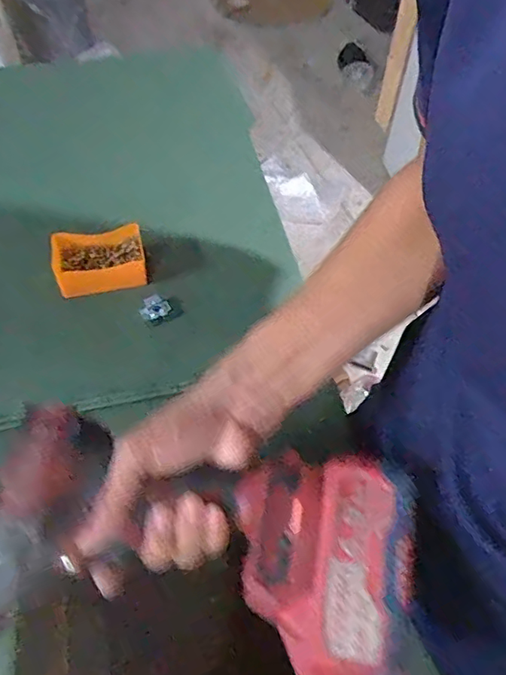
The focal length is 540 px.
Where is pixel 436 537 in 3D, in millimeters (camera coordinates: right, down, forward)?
(110, 120, 326)

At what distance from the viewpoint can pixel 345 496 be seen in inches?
12.02

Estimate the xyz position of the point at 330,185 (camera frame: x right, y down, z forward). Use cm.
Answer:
(25.2, -49.1, 175.4)

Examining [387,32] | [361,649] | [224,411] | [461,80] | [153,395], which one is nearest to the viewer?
[461,80]

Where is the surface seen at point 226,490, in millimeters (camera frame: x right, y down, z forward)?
(-16, 92, 329)

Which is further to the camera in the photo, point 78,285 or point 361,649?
point 78,285

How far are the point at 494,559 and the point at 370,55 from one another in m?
2.206

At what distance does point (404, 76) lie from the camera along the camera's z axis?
5.466 feet

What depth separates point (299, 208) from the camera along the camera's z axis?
1.692 metres

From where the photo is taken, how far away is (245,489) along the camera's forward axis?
0.321 m

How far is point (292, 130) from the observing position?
2000 mm

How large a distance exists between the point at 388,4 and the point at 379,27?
9.3cm

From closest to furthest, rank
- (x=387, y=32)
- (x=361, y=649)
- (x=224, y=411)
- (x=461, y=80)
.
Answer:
(x=461, y=80)
(x=361, y=649)
(x=224, y=411)
(x=387, y=32)

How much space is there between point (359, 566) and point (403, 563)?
0.023 meters

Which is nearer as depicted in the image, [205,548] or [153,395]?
[205,548]

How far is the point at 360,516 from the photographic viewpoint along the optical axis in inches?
11.81

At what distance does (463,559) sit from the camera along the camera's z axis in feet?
1.044

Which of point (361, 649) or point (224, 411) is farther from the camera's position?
point (224, 411)

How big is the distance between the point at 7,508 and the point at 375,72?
7.248ft

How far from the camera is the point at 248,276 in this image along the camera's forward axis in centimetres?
64.6

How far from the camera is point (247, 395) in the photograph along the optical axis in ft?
1.161

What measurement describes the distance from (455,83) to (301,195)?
1511 millimetres

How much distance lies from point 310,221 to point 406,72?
21.06 inches
